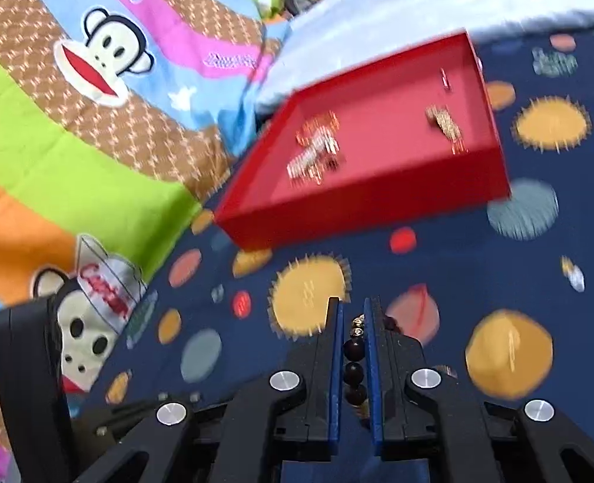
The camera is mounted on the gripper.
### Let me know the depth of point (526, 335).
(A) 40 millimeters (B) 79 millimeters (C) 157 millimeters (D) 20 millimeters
C

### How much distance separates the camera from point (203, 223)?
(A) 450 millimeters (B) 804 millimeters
A

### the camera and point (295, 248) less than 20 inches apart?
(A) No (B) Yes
B

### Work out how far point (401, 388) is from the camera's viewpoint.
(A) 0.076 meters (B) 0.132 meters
A

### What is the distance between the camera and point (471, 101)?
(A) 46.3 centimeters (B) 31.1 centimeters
B

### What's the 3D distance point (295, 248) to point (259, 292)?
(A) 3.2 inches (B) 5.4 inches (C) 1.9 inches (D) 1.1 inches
C

